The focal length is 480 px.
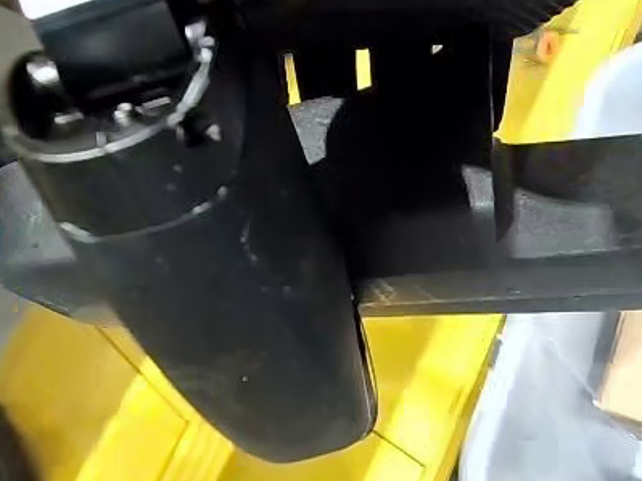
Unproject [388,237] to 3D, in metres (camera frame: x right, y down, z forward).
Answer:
(0.011, -0.001, 0.076)

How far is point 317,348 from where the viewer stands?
7.2 cm

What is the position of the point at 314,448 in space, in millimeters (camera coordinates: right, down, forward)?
(-1, 37, 89)

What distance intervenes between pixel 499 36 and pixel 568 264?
3.6 centimetres

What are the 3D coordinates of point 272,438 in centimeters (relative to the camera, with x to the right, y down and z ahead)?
(-0.8, 3.4, 8.5)

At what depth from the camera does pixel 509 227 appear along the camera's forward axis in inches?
2.89

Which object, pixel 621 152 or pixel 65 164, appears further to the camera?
pixel 621 152

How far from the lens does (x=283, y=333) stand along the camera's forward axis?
0.068 meters

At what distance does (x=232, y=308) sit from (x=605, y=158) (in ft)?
0.204

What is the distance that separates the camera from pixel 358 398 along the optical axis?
0.085 meters

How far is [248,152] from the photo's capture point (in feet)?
0.184

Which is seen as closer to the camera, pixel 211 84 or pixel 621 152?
pixel 211 84

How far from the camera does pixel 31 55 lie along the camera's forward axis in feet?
0.187

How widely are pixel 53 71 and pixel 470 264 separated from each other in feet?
0.196

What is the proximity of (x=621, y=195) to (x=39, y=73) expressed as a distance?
81mm

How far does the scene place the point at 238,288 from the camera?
6.2cm

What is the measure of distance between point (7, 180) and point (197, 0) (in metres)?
0.079

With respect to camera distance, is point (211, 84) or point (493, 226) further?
point (493, 226)

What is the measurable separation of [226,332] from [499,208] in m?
0.044

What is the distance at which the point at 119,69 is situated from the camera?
0.053 meters

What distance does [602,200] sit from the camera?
0.073 m
